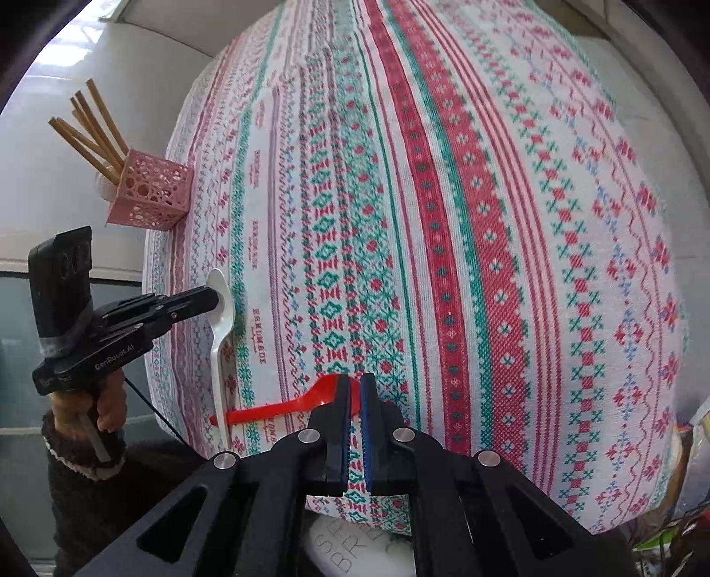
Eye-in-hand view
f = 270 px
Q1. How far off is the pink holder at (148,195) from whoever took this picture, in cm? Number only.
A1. 22

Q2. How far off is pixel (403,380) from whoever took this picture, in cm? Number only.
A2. 14

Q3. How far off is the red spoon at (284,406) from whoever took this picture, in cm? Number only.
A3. 18

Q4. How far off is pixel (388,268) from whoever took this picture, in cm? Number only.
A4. 14

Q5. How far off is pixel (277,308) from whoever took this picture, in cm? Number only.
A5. 19

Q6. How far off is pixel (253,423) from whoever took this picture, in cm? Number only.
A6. 20

